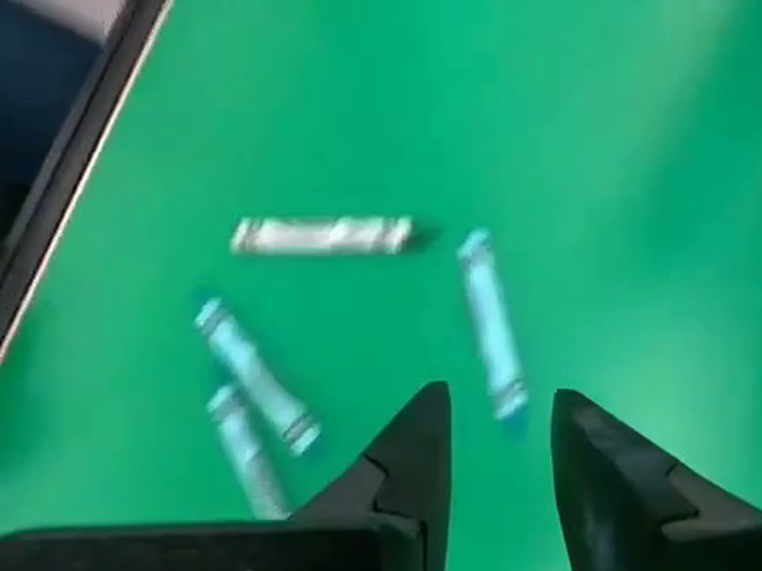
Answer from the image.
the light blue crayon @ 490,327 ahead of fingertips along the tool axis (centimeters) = 14
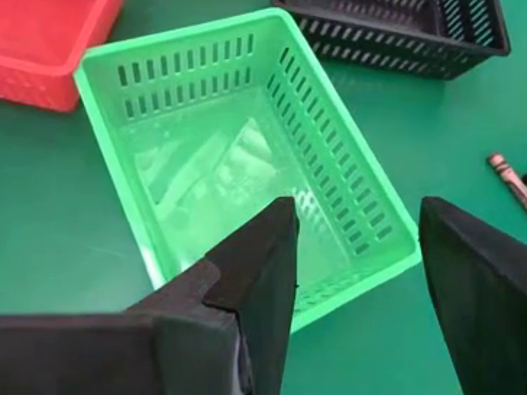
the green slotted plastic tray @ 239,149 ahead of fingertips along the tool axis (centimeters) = 16
